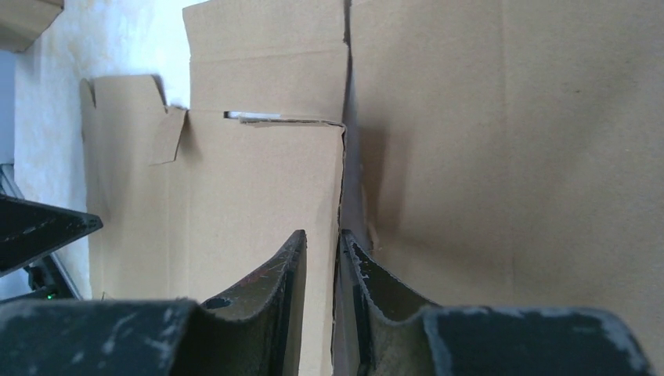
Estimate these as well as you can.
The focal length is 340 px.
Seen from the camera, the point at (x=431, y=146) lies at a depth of 13.6 centimeters.
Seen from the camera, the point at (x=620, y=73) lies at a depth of 10.0 centimeters.
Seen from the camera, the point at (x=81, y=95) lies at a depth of 34.3 centimeters.
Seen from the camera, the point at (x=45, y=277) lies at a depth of 44.8 centimeters.
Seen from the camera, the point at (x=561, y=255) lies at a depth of 11.4 centimeters.
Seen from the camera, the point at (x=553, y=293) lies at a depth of 11.6 centimeters.
